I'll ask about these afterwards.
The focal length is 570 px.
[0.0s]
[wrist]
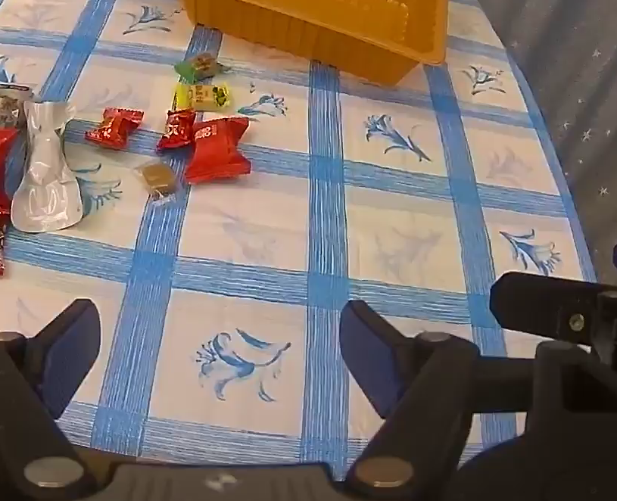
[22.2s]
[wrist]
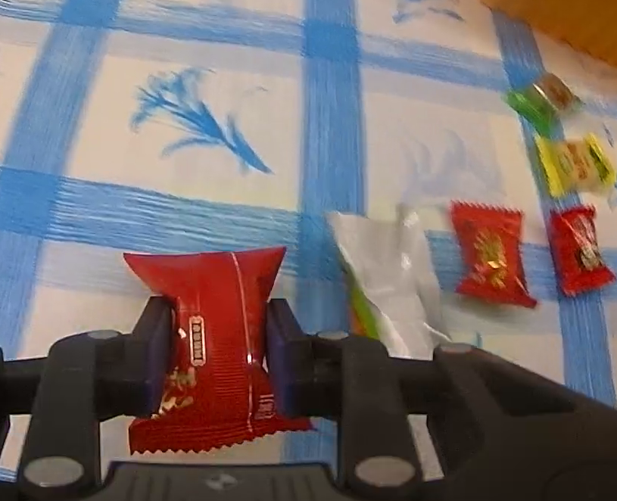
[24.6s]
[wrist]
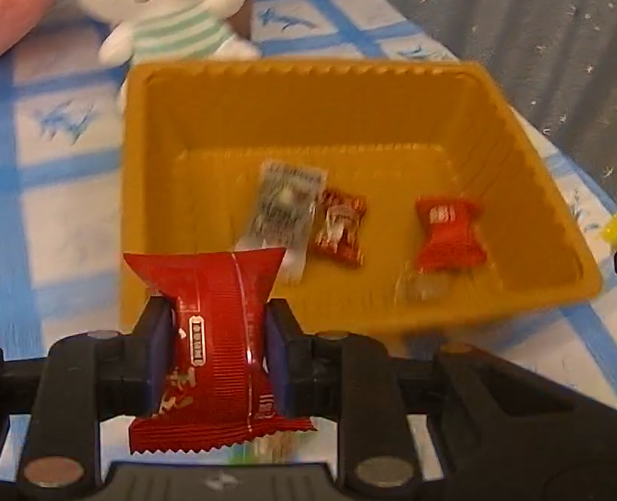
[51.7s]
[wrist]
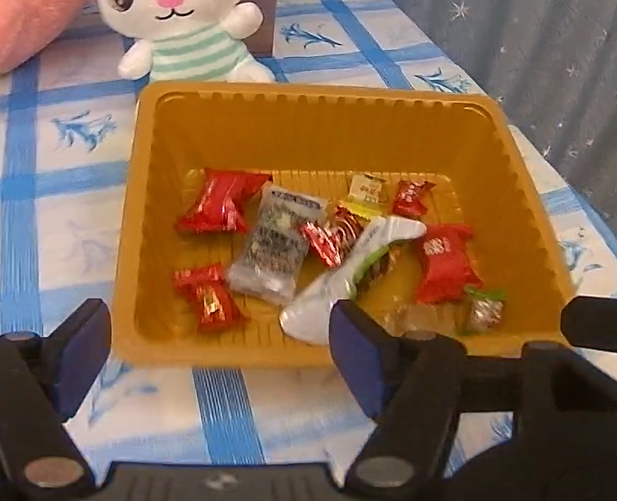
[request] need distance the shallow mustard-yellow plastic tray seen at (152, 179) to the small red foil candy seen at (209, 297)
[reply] My estimate is 3.2 inches.
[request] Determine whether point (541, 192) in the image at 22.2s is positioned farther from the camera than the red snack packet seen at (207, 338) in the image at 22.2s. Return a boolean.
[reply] True
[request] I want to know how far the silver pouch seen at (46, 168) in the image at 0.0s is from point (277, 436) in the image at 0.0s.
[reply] Approximately 9.3 inches.
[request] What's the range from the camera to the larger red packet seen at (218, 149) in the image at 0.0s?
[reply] 15.7 inches, roughly.
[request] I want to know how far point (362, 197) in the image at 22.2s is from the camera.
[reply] Maybe 9.1 inches.
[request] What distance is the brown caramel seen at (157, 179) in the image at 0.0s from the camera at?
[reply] About 15.3 inches from the camera.
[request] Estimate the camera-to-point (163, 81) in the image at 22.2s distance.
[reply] Maybe 9.2 inches.
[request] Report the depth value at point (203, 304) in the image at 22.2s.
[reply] That's 5.8 inches.
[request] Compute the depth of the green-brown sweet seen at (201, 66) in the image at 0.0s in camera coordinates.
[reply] I'd estimate 18.3 inches.
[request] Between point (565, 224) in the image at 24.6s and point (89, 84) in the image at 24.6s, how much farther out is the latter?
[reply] By about 4.4 inches.
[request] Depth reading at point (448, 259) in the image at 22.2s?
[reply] Looks like 9.0 inches.
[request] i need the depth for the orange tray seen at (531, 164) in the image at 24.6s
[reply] It's about 14.3 inches away.
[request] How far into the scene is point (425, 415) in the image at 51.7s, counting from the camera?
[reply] The camera is 3.1 inches from point (425, 415) in the image at 51.7s.
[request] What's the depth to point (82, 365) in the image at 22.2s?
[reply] It's about 3.5 inches away.
